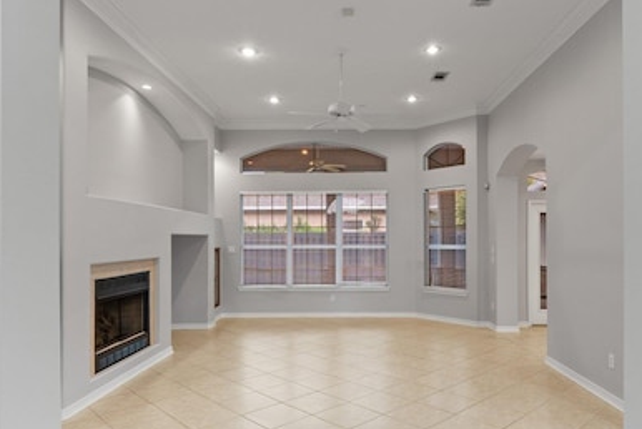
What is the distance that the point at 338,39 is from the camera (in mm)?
4659

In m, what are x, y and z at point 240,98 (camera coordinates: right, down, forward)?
(-1.19, -1.71, 6.69)

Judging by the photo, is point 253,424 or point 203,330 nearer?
point 253,424

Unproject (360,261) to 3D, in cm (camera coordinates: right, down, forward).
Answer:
(73, 88, 791)

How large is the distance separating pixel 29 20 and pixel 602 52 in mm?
4117

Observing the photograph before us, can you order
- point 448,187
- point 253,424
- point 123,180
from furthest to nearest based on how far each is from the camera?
point 448,187, point 123,180, point 253,424

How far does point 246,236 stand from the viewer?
7.97 metres

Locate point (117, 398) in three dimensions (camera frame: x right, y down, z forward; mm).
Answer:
(-1813, 1653, 3920)

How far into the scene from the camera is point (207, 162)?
682cm

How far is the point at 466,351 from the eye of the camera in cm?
528

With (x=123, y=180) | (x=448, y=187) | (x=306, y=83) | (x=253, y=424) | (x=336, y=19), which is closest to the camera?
(x=253, y=424)

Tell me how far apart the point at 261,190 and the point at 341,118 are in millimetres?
2928

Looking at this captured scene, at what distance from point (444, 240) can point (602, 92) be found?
3967mm

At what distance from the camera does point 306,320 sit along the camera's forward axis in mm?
7594

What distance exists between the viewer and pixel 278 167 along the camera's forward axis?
26.3 ft

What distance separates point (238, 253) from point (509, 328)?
15.3 ft

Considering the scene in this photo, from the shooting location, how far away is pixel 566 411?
3383mm

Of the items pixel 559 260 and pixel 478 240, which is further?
pixel 478 240

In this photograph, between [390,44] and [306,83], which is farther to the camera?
[306,83]

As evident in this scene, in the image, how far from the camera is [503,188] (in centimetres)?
643

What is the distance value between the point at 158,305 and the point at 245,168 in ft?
11.3

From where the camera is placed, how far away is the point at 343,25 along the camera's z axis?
4384 millimetres

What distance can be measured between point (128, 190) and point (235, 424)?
3053 millimetres
